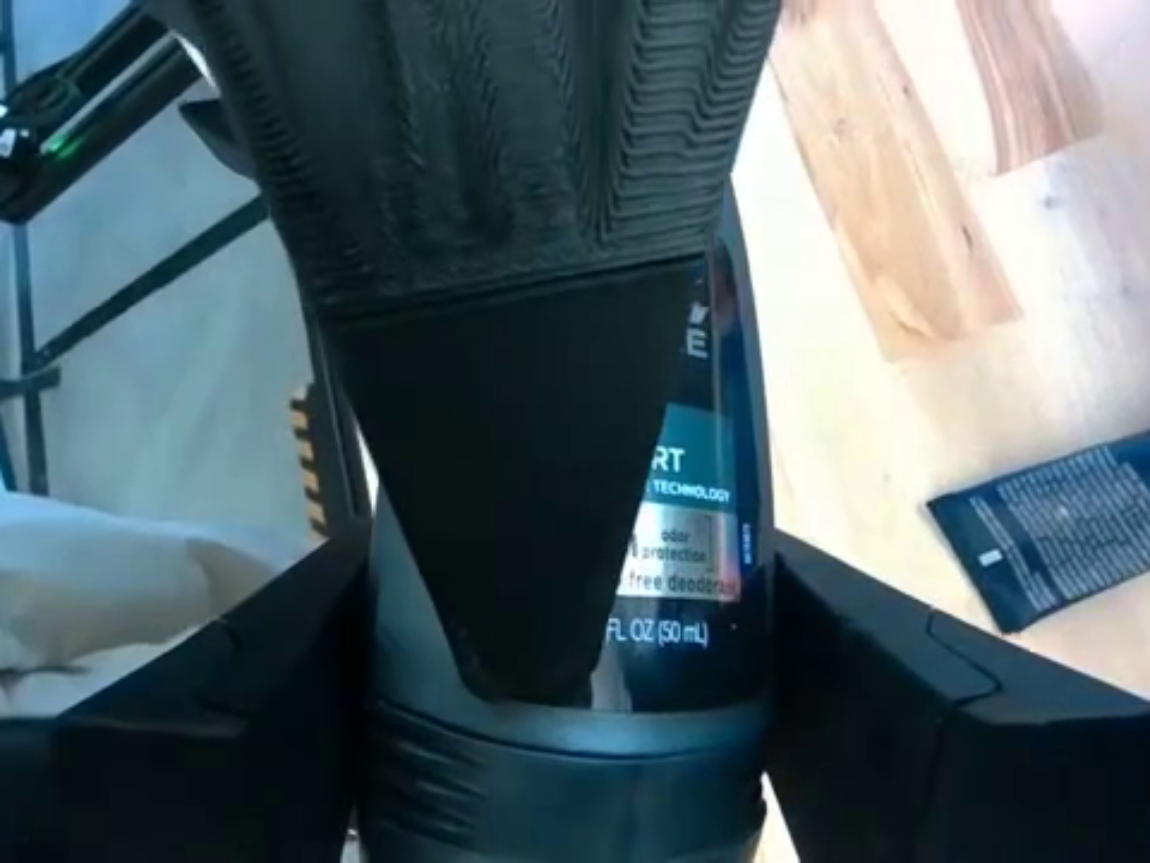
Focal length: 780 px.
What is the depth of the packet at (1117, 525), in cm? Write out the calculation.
True size ≈ 3.7 cm
Opposite edges: (1092, 448), (1134, 576)
Apparent size = √((1134 - 1092)² + (576 - 448)²) = 135 px
Depth = focal length × true size / apparent size = 780 × 3.7 / 135 = 21.4 cm
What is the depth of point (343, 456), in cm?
39.5
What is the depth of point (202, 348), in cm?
165.5
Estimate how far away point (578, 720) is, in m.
0.067
